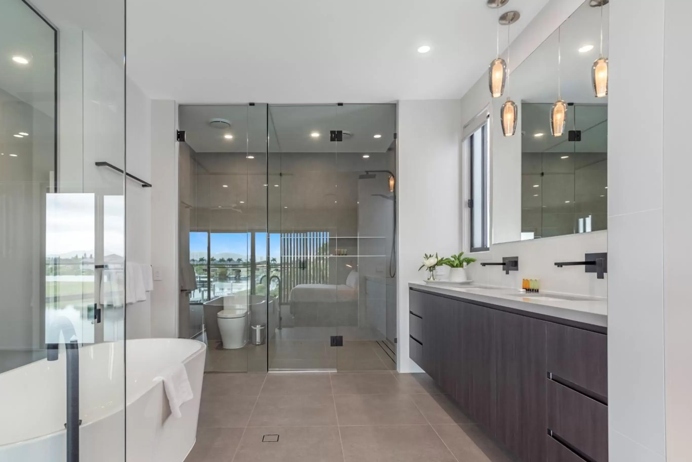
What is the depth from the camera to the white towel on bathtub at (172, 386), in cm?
174.9
